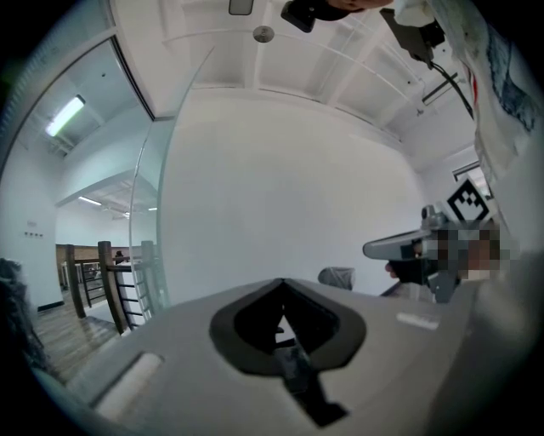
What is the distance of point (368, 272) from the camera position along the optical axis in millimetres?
1218

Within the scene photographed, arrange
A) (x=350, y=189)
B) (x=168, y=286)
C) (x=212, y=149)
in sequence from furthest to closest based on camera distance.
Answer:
(x=350, y=189) > (x=212, y=149) > (x=168, y=286)

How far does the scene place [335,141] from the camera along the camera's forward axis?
151.8cm

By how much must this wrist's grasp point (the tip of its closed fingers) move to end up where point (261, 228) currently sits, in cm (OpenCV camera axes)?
(-13.8, 6.8, 94.1)

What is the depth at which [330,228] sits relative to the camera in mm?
1205

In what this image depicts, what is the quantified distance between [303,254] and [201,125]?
67.95 inches

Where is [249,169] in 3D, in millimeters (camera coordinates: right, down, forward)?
(-256, -411, 1136)

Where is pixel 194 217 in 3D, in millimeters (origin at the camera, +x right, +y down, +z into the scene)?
(-679, 29, 940)

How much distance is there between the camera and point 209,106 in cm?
123.9

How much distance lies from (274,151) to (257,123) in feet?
1.483

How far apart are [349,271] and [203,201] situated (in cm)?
122.4

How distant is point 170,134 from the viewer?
3.254ft

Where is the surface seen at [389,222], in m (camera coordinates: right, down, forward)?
(1.600, 0.123, 1.468)

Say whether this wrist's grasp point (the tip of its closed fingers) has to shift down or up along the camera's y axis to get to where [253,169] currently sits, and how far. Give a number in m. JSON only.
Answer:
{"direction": "up", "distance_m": 0.476}

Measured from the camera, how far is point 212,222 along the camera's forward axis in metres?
0.970

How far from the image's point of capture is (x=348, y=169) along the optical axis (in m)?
1.442

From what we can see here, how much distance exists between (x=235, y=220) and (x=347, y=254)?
1.138 m

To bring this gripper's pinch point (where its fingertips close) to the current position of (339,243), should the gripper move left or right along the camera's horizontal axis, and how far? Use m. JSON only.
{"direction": "right", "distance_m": 0.623}

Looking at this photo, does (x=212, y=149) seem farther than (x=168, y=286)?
Yes

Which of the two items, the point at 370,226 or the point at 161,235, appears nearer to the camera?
the point at 161,235

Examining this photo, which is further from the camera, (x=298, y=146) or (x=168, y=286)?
(x=298, y=146)

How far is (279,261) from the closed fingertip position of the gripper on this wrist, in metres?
0.981

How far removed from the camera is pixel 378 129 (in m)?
2.143

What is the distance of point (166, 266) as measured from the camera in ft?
2.628

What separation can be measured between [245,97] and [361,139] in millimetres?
1929

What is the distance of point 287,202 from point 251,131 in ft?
2.925

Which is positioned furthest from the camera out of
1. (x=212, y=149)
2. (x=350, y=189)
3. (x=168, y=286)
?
(x=350, y=189)
